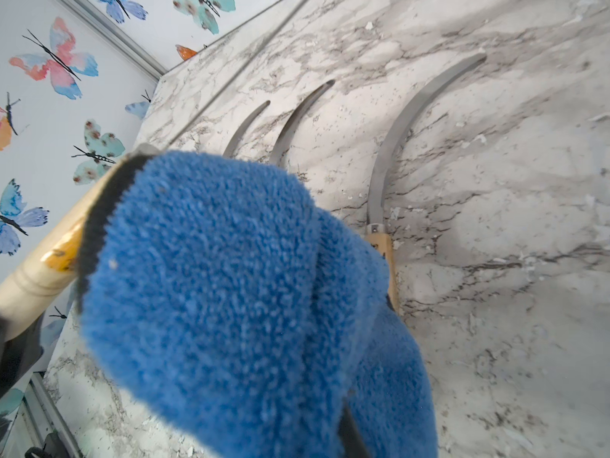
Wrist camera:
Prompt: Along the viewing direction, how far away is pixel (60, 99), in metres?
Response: 0.532 metres

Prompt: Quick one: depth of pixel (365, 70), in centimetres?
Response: 28.4 centimetres

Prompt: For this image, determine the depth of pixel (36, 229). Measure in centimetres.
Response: 50.9 centimetres

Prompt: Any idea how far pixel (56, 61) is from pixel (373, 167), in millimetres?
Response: 730 millimetres

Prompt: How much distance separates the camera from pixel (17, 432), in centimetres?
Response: 45.4 centimetres

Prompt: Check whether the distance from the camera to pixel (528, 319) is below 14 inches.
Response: Yes

